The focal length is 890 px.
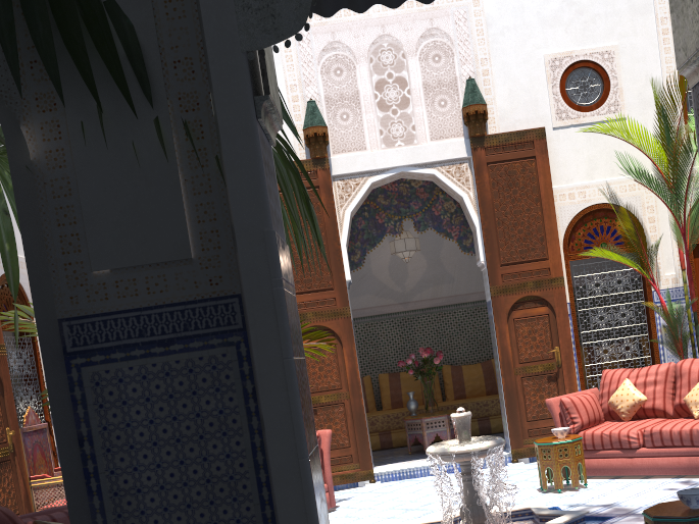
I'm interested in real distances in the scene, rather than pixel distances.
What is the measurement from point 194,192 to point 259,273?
42 centimetres

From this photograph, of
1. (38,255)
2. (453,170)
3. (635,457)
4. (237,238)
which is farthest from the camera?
(453,170)

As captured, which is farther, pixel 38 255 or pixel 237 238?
pixel 38 255

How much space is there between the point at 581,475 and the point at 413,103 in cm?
315

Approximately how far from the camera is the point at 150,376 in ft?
7.62

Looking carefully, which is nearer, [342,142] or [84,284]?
[84,284]

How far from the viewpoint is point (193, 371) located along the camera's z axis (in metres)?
2.32

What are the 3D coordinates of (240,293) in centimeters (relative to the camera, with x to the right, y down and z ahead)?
(-28, 8, 234)

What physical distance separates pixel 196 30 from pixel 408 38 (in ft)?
16.2

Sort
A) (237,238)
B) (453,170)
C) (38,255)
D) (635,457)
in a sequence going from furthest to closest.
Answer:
1. (453,170)
2. (635,457)
3. (38,255)
4. (237,238)

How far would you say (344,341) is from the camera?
685 centimetres

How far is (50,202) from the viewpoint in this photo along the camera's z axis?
2.38 metres

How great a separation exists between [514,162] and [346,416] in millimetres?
2316

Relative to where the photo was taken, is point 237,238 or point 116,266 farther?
point 116,266

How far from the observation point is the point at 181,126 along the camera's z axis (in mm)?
2385

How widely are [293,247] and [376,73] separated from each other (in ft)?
4.77

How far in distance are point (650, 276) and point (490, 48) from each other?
7.10 ft

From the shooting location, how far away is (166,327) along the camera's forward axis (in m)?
2.33

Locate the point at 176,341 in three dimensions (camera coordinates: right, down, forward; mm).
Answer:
(-445, 205, 2330)

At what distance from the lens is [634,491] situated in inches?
196

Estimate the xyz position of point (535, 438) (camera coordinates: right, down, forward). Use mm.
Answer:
(1433, 1352, 6730)

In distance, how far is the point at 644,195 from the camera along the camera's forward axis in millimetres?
6949

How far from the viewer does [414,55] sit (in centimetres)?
712
